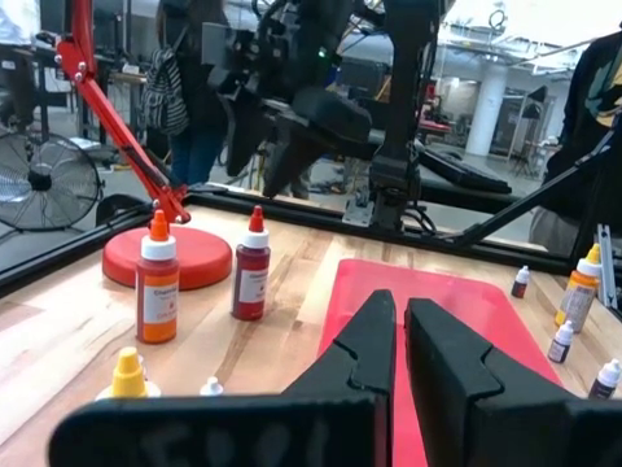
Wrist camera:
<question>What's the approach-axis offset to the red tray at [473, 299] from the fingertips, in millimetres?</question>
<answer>345 millimetres.</answer>
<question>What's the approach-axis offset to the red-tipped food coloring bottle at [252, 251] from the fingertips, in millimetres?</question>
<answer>297 millimetres.</answer>
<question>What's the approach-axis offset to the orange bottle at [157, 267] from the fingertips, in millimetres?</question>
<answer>235 millimetres.</answer>
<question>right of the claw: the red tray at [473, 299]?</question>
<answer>Yes.</answer>
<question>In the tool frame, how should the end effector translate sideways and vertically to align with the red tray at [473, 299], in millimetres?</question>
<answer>Aligning the claw with the red tray at [473, 299] in the gripper's own frame takes 115 millimetres right and 182 millimetres down.</answer>
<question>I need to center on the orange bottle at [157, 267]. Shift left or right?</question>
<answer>Left, I think.</answer>
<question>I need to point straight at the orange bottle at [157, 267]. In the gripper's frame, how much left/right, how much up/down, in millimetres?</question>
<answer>The sideways and vertical offset from the gripper's axis to the orange bottle at [157, 267] is 193 millimetres left and 93 millimetres down.</answer>
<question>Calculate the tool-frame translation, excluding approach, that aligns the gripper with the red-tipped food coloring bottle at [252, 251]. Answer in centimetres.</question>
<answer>Aligning the claw with the red-tipped food coloring bottle at [252, 251] in the end effector's frame takes 13 centimetres left and 10 centimetres down.</answer>
